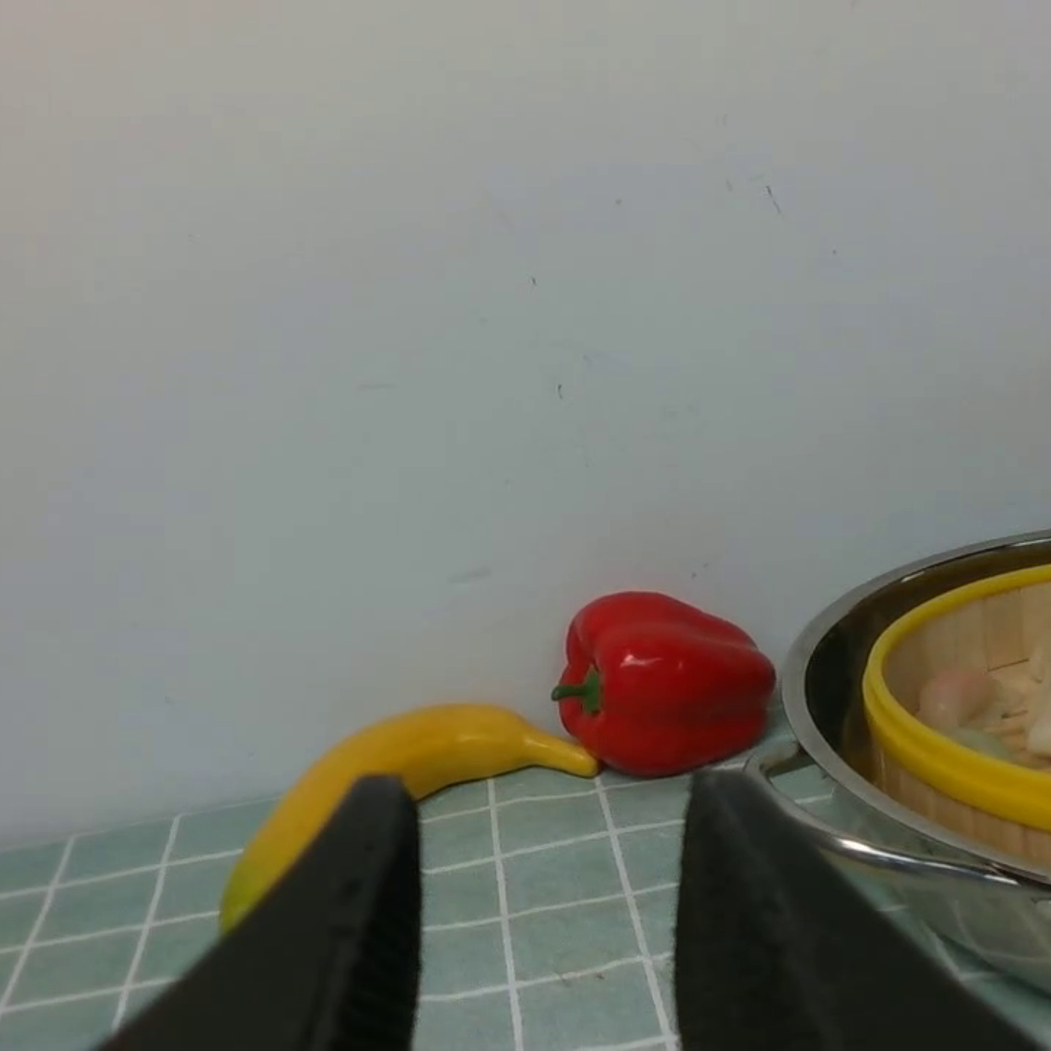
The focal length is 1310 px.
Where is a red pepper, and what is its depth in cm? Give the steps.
Position in the image: (661, 679)
Edges: (565, 665), (767, 714)
Size in the image = √((767 − 565)² + (714 − 665)²) = 208 px
Physical size ≈ 9.3 cm
Depth = focal length × physical size ÷ size in the image = 1310 × 9.3 ÷ 208 = 58.6 cm
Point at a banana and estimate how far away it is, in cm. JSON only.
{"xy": [400, 753], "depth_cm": 60.5}
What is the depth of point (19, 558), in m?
0.597
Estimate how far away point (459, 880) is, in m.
0.551
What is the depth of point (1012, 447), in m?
0.616
